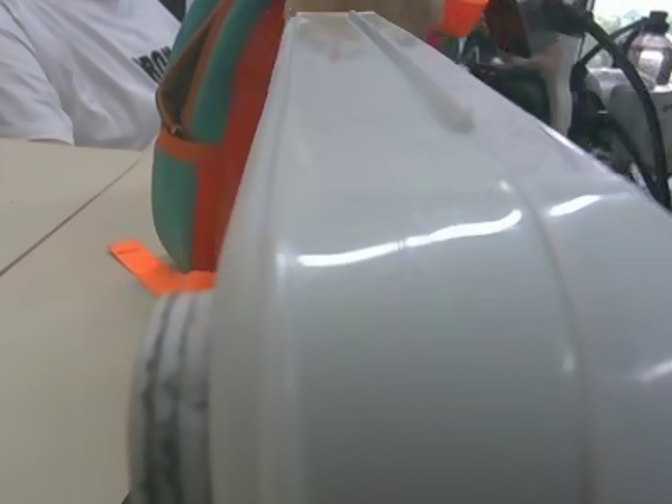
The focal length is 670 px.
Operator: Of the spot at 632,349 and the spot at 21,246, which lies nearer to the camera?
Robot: The spot at 632,349.
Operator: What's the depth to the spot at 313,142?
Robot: 0.088 meters.
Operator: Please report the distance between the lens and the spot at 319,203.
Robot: 0.072 meters.
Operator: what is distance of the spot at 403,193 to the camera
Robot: 0.075 meters.
